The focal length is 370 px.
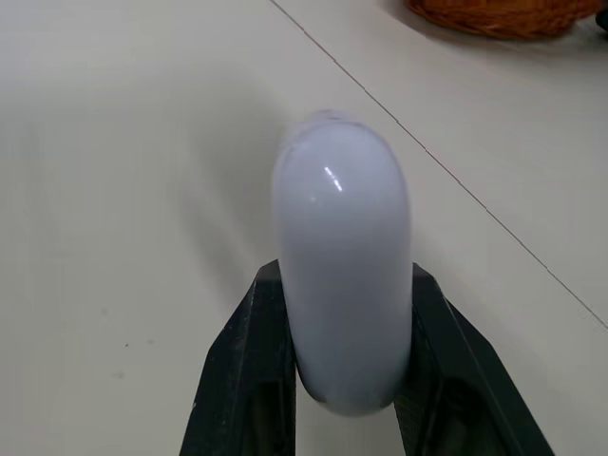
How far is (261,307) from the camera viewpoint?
0.07 meters

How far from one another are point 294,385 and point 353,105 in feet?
0.87

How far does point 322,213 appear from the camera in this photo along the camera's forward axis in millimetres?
58

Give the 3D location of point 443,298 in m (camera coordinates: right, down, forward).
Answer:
(0.026, 0.013, 0.071)

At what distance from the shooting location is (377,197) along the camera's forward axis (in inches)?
2.33

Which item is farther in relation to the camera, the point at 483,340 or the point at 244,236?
the point at 244,236

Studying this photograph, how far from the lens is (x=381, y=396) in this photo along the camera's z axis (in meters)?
0.07

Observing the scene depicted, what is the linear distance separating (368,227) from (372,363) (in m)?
0.02

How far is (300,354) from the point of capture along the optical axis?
6.5 centimetres

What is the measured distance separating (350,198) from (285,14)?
41.0 cm

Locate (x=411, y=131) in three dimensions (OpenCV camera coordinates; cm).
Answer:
(8.0, -7.3, 27.8)

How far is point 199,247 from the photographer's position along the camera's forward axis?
0.673ft

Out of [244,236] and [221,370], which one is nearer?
[221,370]

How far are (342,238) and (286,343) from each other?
0.02 meters

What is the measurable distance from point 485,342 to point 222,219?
0.18 m

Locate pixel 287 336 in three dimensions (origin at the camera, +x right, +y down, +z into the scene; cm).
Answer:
(-0.3, 1.9, 6.5)

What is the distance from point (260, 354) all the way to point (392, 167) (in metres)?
0.04

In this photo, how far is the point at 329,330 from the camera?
6.1 cm

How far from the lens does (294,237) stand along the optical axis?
0.198 ft

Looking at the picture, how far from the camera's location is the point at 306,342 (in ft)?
0.21

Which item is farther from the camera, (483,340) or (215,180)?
(215,180)
